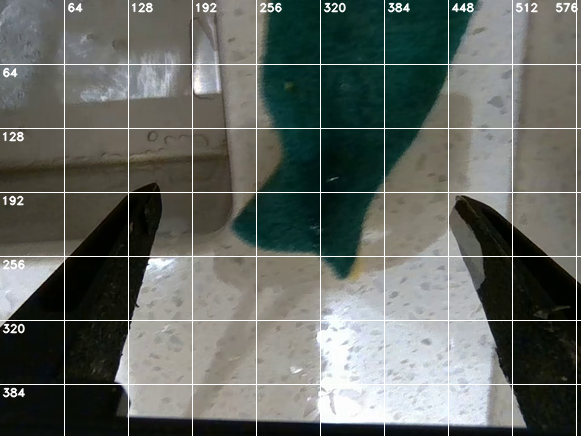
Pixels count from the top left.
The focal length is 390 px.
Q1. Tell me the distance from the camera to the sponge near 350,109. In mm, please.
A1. 129 millimeters

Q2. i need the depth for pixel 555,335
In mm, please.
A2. 75 millimeters

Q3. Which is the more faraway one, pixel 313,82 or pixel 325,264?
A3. pixel 325,264

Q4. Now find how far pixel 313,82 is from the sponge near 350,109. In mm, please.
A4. 15 millimeters

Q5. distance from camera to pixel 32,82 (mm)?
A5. 305 millimeters

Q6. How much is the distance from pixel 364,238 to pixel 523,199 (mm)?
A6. 56 millimeters

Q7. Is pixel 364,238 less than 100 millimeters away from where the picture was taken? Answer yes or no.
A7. no

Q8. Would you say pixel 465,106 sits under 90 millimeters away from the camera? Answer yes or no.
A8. no

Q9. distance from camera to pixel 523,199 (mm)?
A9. 140 millimeters

